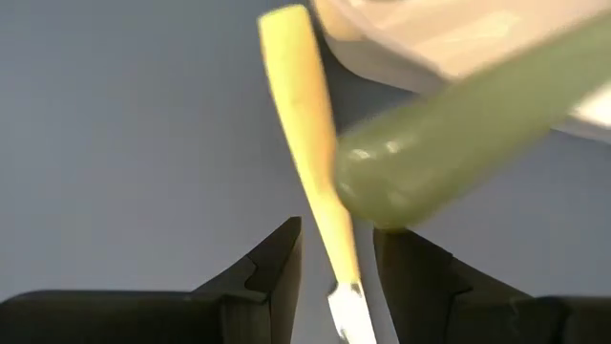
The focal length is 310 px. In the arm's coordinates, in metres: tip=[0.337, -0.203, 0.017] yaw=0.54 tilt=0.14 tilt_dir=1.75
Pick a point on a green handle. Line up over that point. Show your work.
Green handle: pixel (416, 154)
Going straight down, the gripper lands at: (332, 218)
Offset right in the image ~ 0.016 m
Offset up in the image ~ 0.031 m
Image right, in the arm's axes = (cos(yaw), sin(yaw)) = (cos(0.54), sin(0.54)) = (0.858, 0.514)
Image up, in the arm's axes = (-sin(yaw), cos(yaw)) = (-0.514, 0.858)
Move = offset right * image right + offset up * image up = 0.016 * (0.858, 0.514) + 0.031 * (-0.514, 0.858) = (-0.002, 0.035) m
New position = tip + move = (0.337, -0.203) + (-0.002, 0.035) = (0.335, -0.168) m
Length of the move = sqrt((-0.002)**2 + 0.035**2) = 0.035 m
Already lined up (within 0.02 m)? 0.035 >= 0.02, so no
